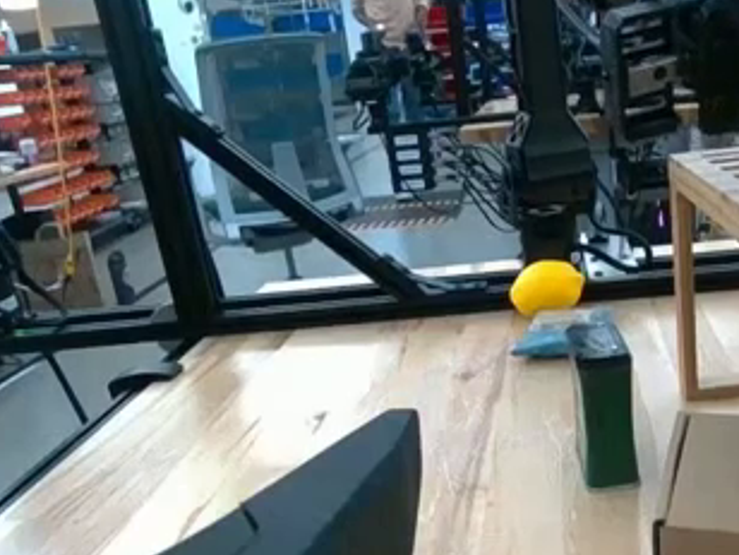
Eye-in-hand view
What depth would a depth sensor at the camera report for the spot at x=361, y=515?
a. 3.9 cm
b. 15.8 cm
c. 7.8 cm
Answer: c
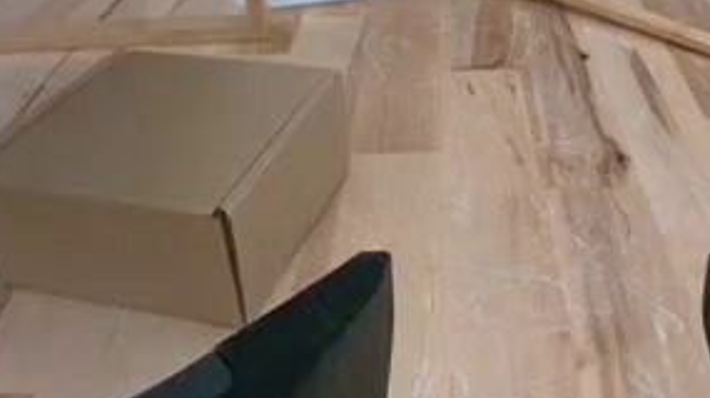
What depth would a depth sensor at the camera report for the spot at x=688, y=314?
a. 45.4 cm
b. 29.1 cm
c. 12.0 cm
d. 18.7 cm
Answer: b
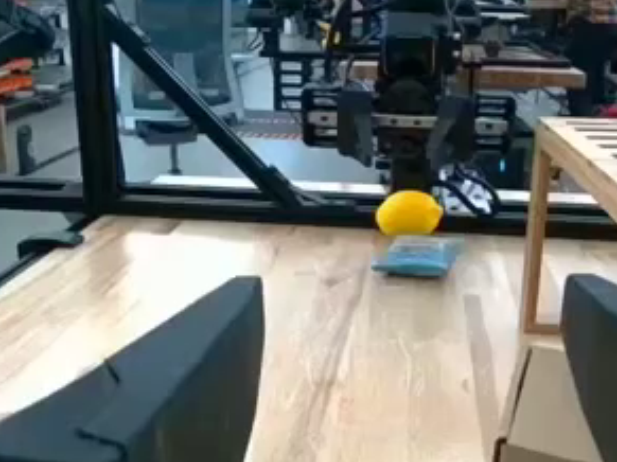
What depth would a depth sensor at the camera report for the spot at x=151, y=77?
a. 42.8 cm
b. 79.4 cm
c. 147.5 cm
d. 23.0 cm
Answer: b
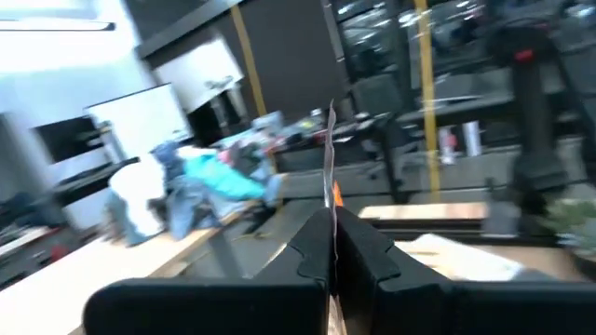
What depth would a depth sensor at the camera report for the spot at x=201, y=115?
a. 406.1 cm
b. 826.0 cm
c. 199.6 cm
d. 1680.1 cm
Answer: a
